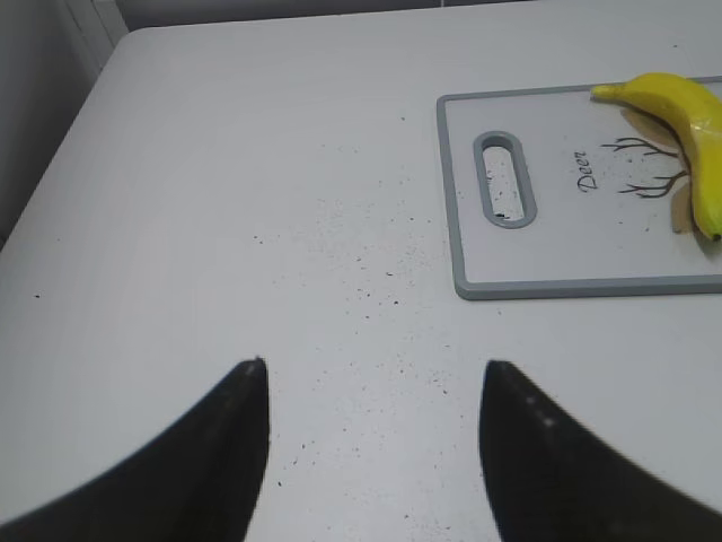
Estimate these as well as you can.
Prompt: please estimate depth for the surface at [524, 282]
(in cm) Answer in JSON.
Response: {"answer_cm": 38.5}

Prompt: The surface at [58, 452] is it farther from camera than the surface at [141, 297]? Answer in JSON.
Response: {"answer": false}

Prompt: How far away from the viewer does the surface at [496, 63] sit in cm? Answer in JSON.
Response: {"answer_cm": 55.6}

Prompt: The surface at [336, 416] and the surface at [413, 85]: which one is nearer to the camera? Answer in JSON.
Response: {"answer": "surface at [336, 416]"}

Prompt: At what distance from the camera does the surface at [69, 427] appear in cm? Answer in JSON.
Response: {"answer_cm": 35.5}

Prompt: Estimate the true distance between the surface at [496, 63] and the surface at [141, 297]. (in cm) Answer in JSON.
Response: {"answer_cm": 39.8}

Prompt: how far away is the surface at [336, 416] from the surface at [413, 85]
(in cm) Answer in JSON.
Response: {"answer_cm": 34.0}

